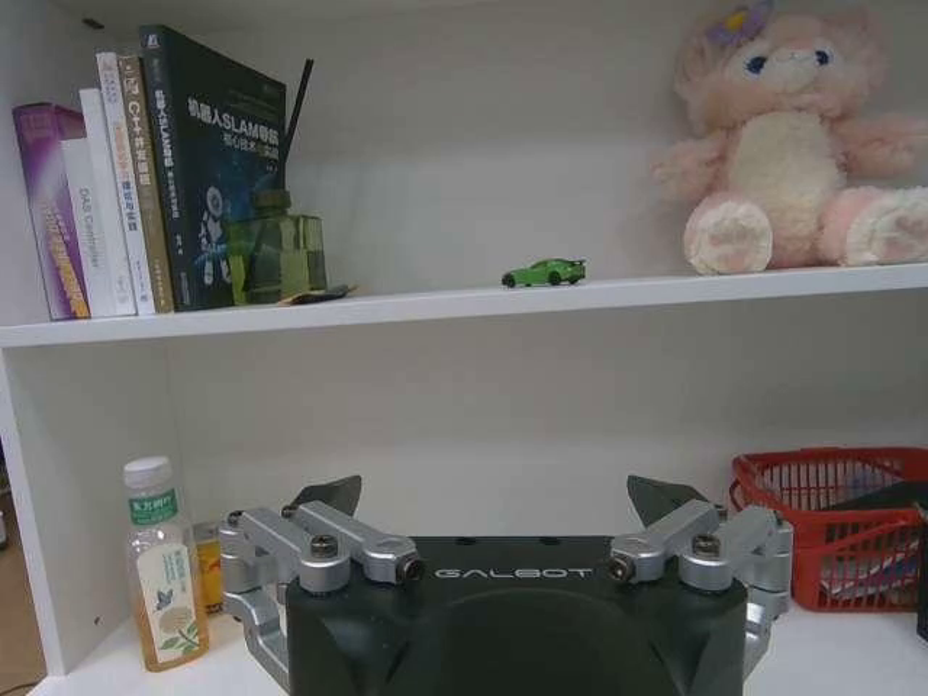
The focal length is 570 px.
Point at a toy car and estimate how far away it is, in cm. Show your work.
Position in the image: (544, 274)
Endpoints: (503, 274), (584, 271)
Apparent size = √((584 - 503)² + (274 - 271)²) = 81 px
Real size ≈ 7.8 cm
Depth = focal length · real size / apparent size = 570 · 7.8 / 81 = 54.9 cm
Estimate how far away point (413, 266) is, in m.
0.709
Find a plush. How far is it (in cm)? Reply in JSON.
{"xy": [783, 152], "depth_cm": 53.8}
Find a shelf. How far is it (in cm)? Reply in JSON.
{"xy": [437, 308], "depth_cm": 47.4}
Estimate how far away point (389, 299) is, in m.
0.496
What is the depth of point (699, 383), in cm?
70.5
